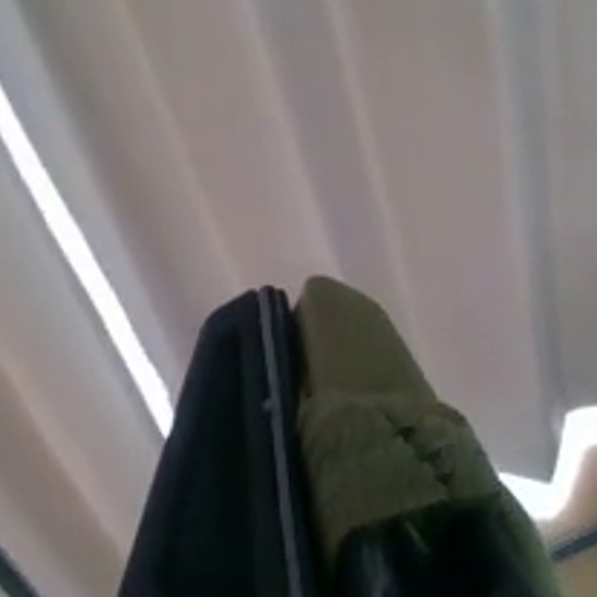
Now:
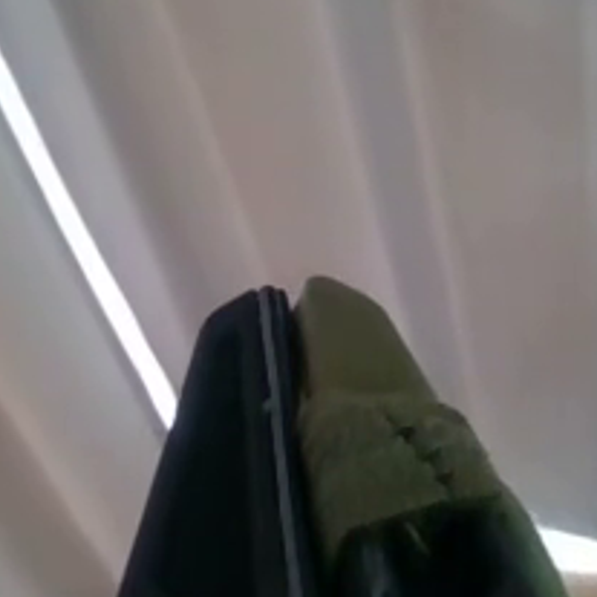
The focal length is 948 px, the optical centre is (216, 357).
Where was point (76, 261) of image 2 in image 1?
[35, 194]
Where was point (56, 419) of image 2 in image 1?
[26, 342]
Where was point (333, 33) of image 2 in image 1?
out of view
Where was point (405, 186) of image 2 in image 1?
[331, 134]
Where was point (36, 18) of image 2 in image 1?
out of view
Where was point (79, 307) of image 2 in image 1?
[40, 236]
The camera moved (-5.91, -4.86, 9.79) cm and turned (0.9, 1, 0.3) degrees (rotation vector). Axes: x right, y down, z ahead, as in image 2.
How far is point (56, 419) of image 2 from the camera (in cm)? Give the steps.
Same point in image 1: (26, 342)
Lens distortion: small
Corrected for the turn = (26, 342) rotated by (-0.9, -1, -0.3) degrees = (9, 358)
Shift in y = 358 - 419 = -61 px
Pixels from centre = 358 - 357 = 1 px
Depth = (focal length × move down - pixels from centre × move ahead) / shift = (948 × (-4.86) - 1 × 9.79) / (-61) = (-4607.28 - 9.79) / (-61) = -4617.07 / (-61) = 75.7 cm
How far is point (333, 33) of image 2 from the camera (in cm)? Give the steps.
Same point in image 1: out of view, so can't triangulate
Depth by eye ≈ 57.8 cm
